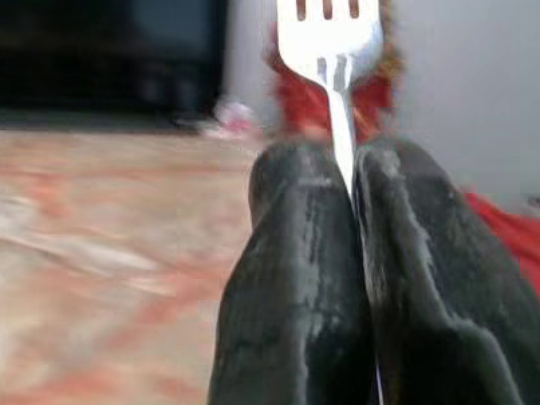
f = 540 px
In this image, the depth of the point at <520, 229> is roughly 830 mm.
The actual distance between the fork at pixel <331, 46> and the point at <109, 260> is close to 387 mm.
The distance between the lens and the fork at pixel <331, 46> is 116 mm.
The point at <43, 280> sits 428 mm from the camera.
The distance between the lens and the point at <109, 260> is 463 mm.
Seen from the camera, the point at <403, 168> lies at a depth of 78 mm.
